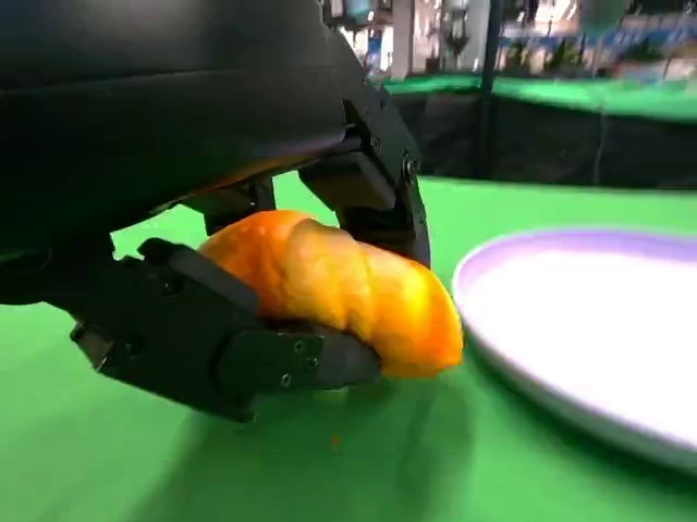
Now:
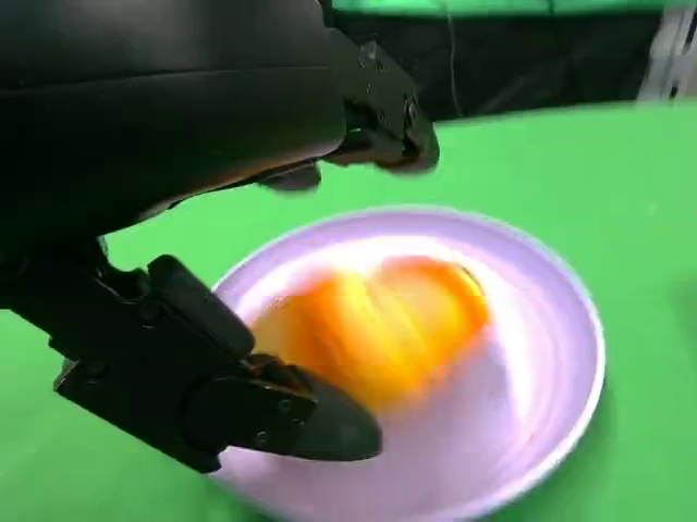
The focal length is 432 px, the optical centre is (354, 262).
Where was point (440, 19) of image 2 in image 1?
[594, 114]
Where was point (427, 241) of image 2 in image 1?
[670, 265]
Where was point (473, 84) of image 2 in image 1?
[616, 179]
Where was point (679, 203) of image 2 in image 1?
out of view
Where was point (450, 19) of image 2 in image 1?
[604, 116]
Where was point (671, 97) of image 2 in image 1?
out of view
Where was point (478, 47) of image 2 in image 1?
[628, 145]
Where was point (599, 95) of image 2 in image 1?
out of view
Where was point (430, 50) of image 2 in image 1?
[579, 141]
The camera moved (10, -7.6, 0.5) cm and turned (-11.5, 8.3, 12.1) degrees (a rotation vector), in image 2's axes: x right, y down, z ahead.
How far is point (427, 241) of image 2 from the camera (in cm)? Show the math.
Same point in image 1: (670, 265)
Lens distortion: small
With the camera's turn undone = (670, 265) rotated by (11.5, -8.3, -12.1) degrees = (576, 124)
Disparity in x = 576 - 427 = 149 px
Pixels from centre = 576 - 354 = 222 px
Depth = (focal length * move right - pixels from centre * move ahead) / disparity = (432 * 10 - 222 * 0.5) / 149 = (4320 - 111) / 149 = 4209 / 149 = 28.2 cm
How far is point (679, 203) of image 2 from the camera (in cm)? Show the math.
Same point in image 1: out of view, so can't triangulate
Depth: about 29.2 cm
